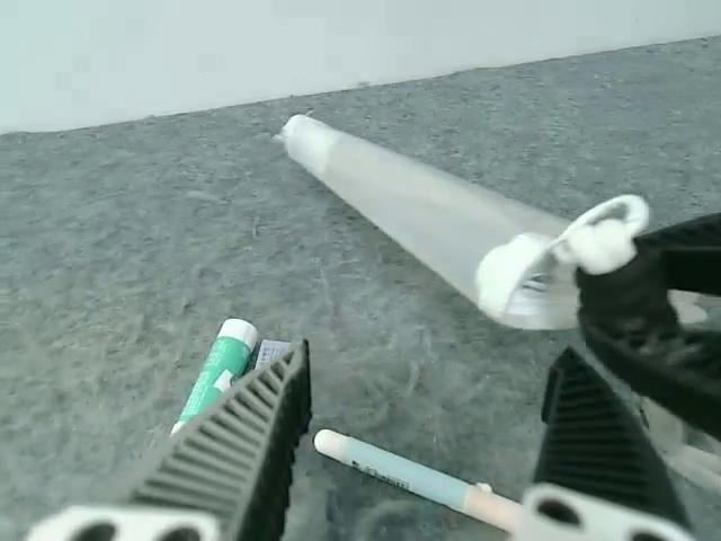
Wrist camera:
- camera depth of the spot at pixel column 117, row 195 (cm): 35
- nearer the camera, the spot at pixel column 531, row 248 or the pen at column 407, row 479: spot at pixel column 531, row 248
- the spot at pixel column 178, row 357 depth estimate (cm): 25
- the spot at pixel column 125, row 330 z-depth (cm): 27
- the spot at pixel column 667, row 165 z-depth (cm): 37
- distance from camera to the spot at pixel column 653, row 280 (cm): 12
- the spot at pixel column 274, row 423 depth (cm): 10
